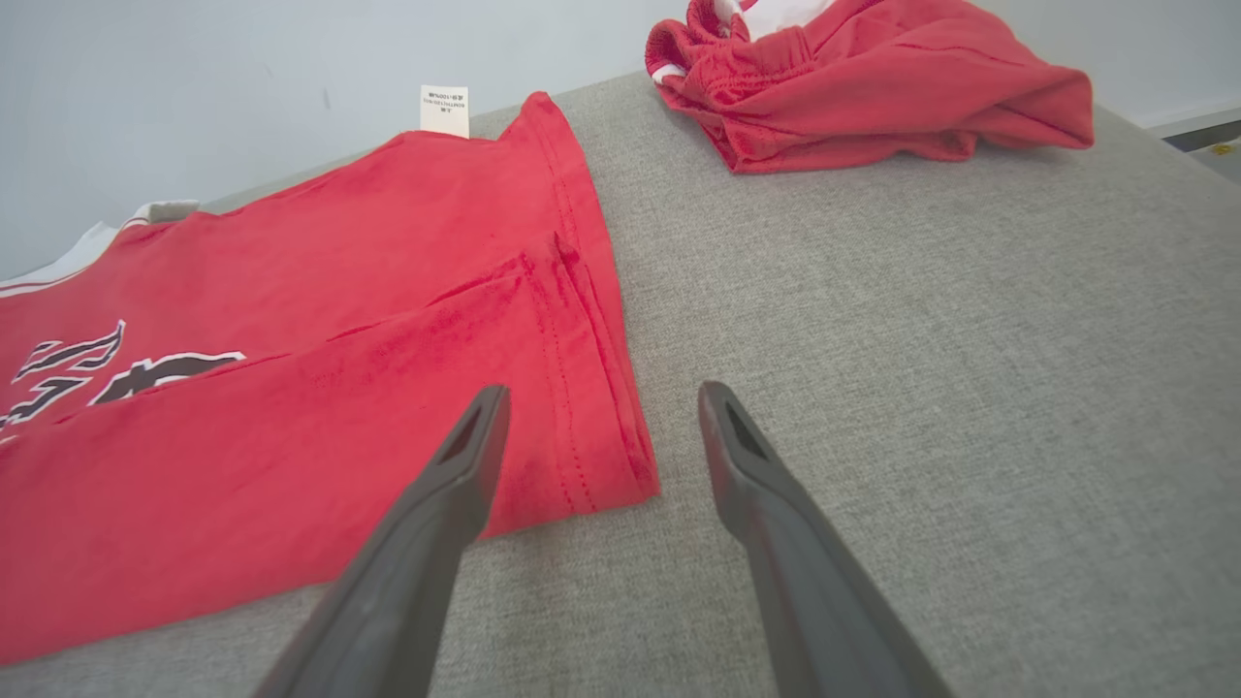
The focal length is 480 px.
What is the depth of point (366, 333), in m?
0.179
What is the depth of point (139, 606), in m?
0.137
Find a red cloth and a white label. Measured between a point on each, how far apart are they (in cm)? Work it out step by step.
Red cloth: at (898, 76), depth ≈ 17.2 cm
White label: at (446, 100), depth ≈ 26.6 cm
Offset across the image ≈ 20.5 cm
Depth offset = 26.6 − 17.2 = 9.4 cm
Total distance = √(offset across the image² + depth offset²) = √(20.5² + 9.4²) = 22.6 cm
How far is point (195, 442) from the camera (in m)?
0.165
